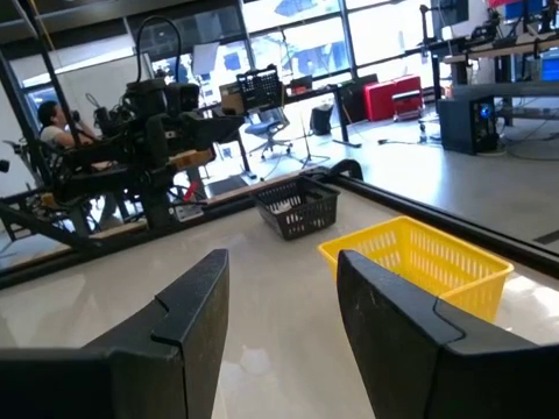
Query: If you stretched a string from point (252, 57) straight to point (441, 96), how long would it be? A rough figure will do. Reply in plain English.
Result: About 1.9 metres, straight-line.
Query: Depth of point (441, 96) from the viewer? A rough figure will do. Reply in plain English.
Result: About 3.7 metres.
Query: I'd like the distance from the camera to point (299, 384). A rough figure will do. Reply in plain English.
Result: Maybe 0.3 metres.
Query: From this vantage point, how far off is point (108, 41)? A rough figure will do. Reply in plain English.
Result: 3.1 metres.
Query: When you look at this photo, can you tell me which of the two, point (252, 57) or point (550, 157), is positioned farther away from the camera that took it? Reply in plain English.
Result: Point (252, 57).
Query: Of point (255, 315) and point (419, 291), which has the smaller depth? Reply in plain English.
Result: The nearer one is point (419, 291).
